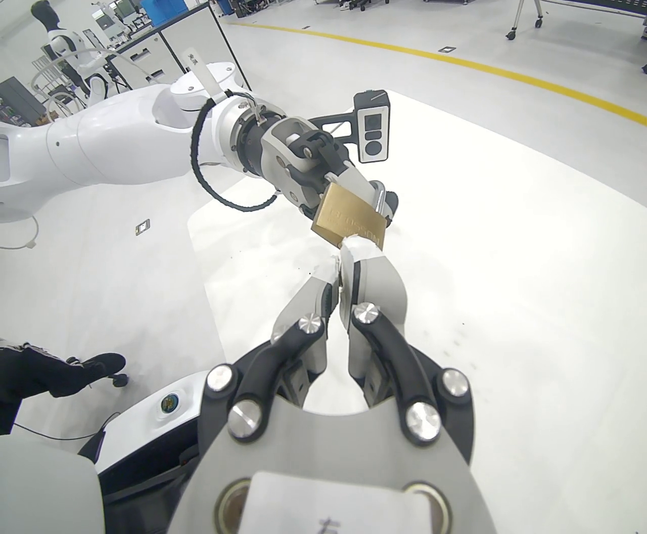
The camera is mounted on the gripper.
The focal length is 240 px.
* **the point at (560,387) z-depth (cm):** 22.9
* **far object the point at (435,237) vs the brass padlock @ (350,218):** point at (435,237)
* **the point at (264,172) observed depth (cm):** 22.6
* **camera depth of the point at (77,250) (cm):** 227.8
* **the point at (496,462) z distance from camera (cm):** 21.4
